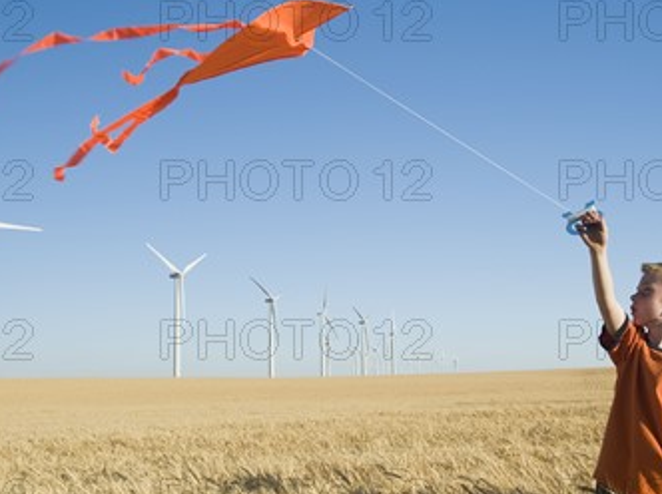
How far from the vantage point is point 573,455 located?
1050 cm

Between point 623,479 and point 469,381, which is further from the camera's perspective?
point 469,381

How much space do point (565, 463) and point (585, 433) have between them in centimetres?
704

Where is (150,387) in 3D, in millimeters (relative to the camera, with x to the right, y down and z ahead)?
(-15787, 12409, 67394)

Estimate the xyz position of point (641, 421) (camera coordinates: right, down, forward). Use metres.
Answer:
(1.79, 1.01, 4.34)

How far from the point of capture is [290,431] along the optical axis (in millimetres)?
19371

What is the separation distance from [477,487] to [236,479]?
272 centimetres

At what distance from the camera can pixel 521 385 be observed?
61320 millimetres

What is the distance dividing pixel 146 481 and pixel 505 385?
58776mm

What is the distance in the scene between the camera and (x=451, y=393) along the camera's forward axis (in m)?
51.9

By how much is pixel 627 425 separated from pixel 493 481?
284 cm

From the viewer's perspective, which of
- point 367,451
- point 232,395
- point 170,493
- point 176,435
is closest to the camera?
point 170,493

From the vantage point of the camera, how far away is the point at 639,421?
4340mm

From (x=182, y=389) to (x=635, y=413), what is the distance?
6202cm

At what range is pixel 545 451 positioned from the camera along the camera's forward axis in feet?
36.8

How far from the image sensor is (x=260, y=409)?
117 feet

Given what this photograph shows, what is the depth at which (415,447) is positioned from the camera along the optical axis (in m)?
12.6

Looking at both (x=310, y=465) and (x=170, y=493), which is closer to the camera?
(x=170, y=493)

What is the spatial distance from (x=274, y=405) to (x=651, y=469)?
3718cm

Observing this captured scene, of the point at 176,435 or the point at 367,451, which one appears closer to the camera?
the point at 367,451

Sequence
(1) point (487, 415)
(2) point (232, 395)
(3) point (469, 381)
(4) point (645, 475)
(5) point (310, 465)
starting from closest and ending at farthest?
(4) point (645, 475)
(5) point (310, 465)
(1) point (487, 415)
(2) point (232, 395)
(3) point (469, 381)

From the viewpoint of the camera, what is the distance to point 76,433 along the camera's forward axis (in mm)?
20635

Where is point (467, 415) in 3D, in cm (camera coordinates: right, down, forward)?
(431, 532, 2382)
